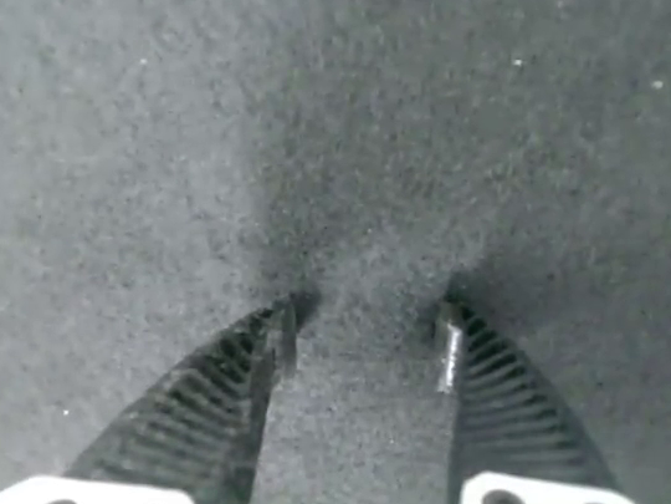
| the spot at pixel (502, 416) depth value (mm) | 90 |
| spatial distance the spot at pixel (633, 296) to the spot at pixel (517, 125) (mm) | 44 |
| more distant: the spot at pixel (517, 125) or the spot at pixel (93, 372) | spot at pixel (93, 372) |
